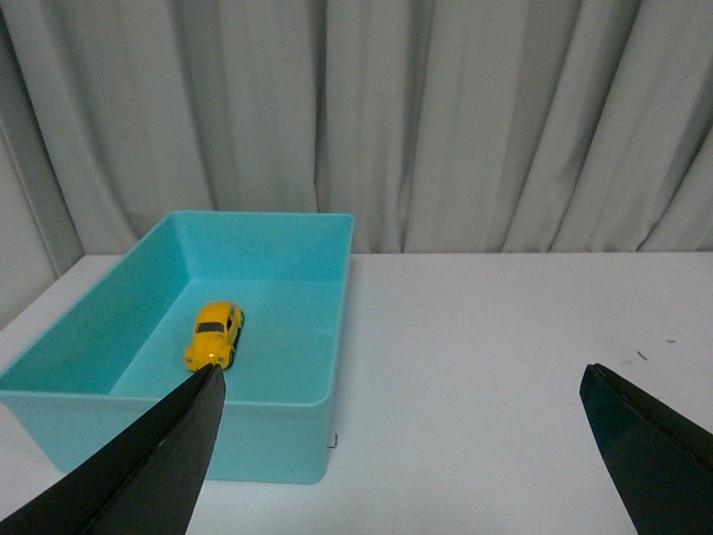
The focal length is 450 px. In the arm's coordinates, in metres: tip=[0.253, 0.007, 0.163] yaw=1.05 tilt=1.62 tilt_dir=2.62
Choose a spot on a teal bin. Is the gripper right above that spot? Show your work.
Teal bin: at (291, 440)
Going straight down, the gripper lands: below the image
Gap right in the image ≈ -0.051 m
Gap up in the image ≈ 0.147 m
Image right, in the arm's axes = (cos(yaw), sin(yaw)) = (cos(1.05), sin(1.05)) = (0.498, 0.867)
Image up, in the arm's axes = (-sin(yaw), cos(yaw)) = (-0.867, 0.498)
Move = gap right * image right + gap up * image up = -0.051 * (0.498, 0.867) + 0.147 * (-0.867, 0.498) = (-0.153, 0.029) m
Goal = tip + move = (0.253, 0.007) + (-0.153, 0.029) = (0.100, 0.036) m
Length of the move = sqrt((-0.153)^2 + 0.029^2) = 0.156 m
Lined up (within 0.02 m)? 0.156 >= 0.02, so no
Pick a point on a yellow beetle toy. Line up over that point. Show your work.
Yellow beetle toy: at (215, 333)
Going straight down, the gripper lands: below the image
Gap right in the image ≈ -0.144 m
Gap up in the image ≈ 0.287 m
Image right, in the arm's axes = (cos(yaw), sin(yaw)) = (cos(1.05), sin(1.05)) = (0.498, 0.867)
Image up, in the arm's axes = (-sin(yaw), cos(yaw)) = (-0.867, 0.498)
Move = gap right * image right + gap up * image up = -0.144 * (0.498, 0.867) + 0.287 * (-0.867, 0.498) = (-0.321, 0.018) m
Goal = tip + move = (0.253, 0.007) + (-0.321, 0.018) = (-0.068, 0.025) m
Length of the move = sqrt((-0.321)^2 + 0.018^2) = 0.322 m
Lined up before moving (within 0.02 m)? 0.322 >= 0.02, so no
